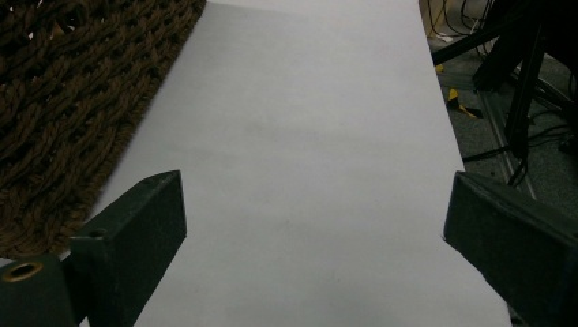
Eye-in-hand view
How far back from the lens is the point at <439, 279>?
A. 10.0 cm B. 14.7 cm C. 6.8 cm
B
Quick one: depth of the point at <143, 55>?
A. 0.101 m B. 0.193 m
B
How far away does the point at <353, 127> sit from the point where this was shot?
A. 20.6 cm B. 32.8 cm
A
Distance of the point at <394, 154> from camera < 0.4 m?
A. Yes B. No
A
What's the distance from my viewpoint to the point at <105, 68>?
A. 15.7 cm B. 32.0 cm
A
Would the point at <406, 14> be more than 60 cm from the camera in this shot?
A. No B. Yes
A
